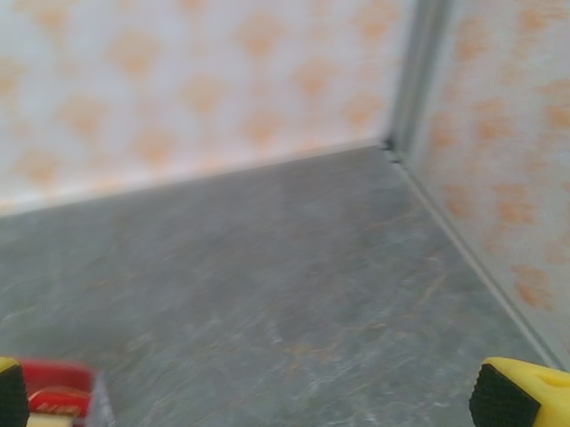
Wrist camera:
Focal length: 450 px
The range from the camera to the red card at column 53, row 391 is 325 millimetres.
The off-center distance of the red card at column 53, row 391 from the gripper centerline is 142 millimetres to the left.
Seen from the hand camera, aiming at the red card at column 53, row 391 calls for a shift down.
